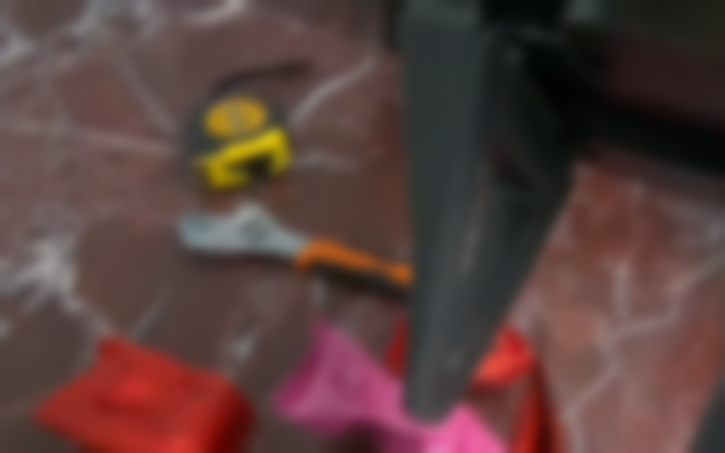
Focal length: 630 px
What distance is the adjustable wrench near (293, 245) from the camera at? 46.2 cm.
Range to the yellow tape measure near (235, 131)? 50.7 cm.
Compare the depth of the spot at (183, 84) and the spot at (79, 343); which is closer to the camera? The spot at (79, 343).
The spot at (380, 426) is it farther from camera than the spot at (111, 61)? No.
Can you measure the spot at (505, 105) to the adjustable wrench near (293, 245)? 34.0 cm.
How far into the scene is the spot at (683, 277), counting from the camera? 45.1 cm.
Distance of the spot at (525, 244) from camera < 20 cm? Yes.
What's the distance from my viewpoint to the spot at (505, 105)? 13.3 cm.
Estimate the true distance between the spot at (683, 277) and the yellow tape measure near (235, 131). 35.2 cm.
